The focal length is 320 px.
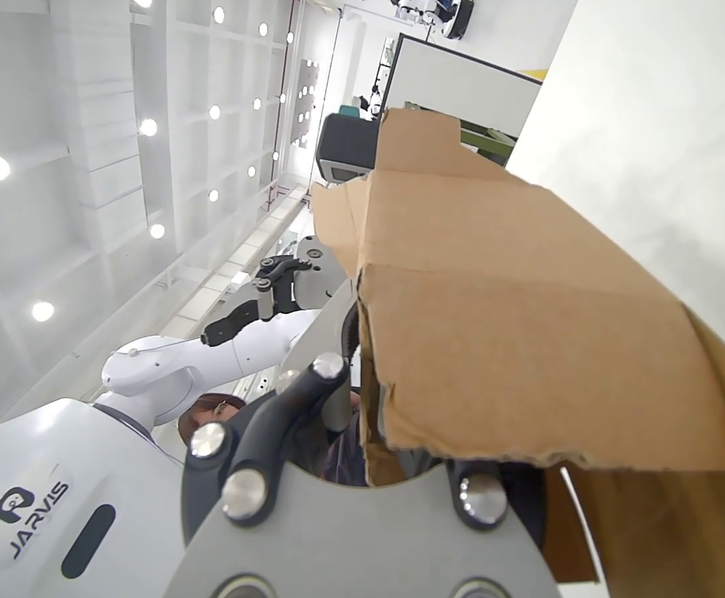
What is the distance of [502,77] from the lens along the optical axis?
1.350m

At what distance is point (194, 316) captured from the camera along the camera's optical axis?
17.623 ft

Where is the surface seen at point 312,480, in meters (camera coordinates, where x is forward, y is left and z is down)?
(0.065, 0.010, 0.036)

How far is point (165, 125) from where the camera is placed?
4.439m

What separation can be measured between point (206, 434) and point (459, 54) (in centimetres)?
177.7

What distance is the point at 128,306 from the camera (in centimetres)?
464.2

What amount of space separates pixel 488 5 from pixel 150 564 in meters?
4.569

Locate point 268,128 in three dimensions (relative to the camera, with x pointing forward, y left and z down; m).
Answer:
(6.770, 2.123, -3.742)

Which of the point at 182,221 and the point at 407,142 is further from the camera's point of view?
the point at 182,221

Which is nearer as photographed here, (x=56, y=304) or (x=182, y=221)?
(x=56, y=304)

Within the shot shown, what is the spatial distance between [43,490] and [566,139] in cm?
67.1

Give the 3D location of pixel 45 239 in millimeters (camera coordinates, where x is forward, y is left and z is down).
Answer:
(3775, 3919, -720)

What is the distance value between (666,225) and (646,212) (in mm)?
24

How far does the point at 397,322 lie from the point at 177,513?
468 mm

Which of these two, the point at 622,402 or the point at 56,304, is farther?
the point at 56,304

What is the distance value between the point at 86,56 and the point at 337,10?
4750 millimetres

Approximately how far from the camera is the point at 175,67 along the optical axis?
4247mm

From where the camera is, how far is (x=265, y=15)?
18.224ft

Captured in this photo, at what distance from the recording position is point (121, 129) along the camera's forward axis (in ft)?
13.413

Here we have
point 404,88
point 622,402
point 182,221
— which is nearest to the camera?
point 622,402

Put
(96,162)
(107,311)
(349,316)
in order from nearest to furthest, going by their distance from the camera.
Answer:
(349,316), (96,162), (107,311)

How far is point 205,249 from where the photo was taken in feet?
20.050

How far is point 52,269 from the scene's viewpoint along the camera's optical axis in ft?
12.634
